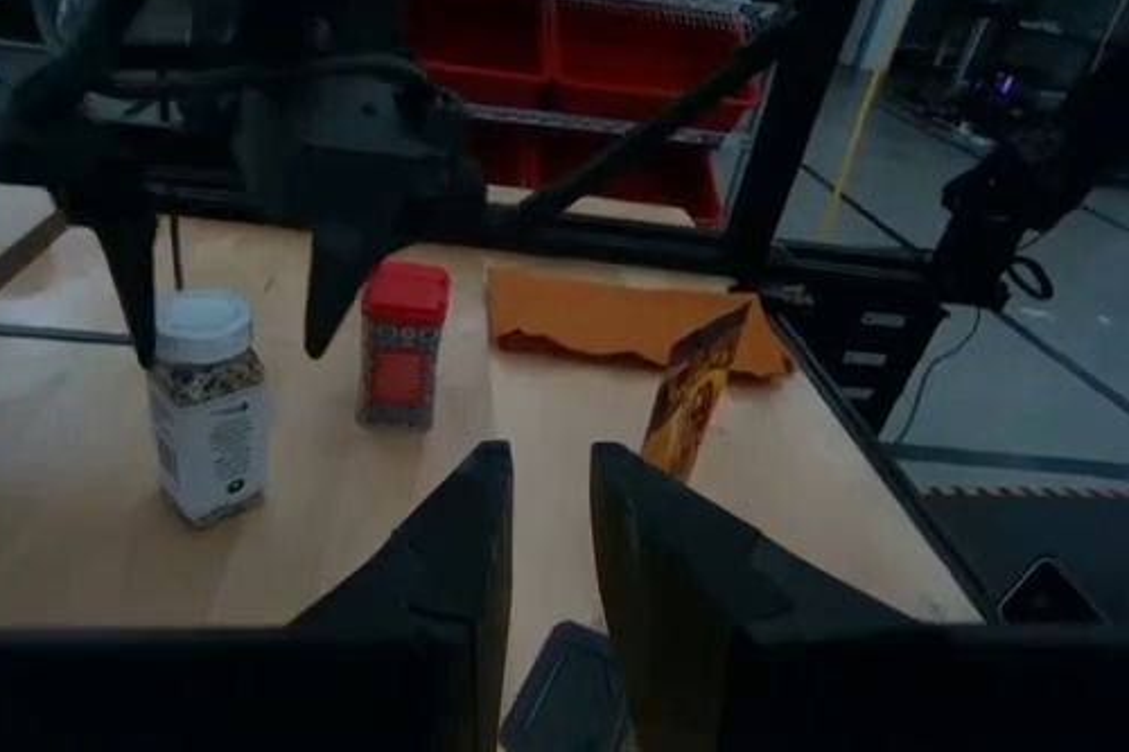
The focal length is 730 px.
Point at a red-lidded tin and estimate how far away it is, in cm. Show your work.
Position in the image: (407, 290)
Edge pixels: (393, 426), (409, 262)
Size in pixels = sqrt((409 - 393)**2 + (426 - 262)**2) = 165 px
Actual size ~ 9.6 cm
Depth = focal length * actual size / size in pixels = 730 * 9.6 / 165 = 42.5 cm
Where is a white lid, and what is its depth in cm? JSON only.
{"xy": [202, 319], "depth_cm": 30.6}
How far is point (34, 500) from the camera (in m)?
0.35
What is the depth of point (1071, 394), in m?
2.29
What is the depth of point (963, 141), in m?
4.55
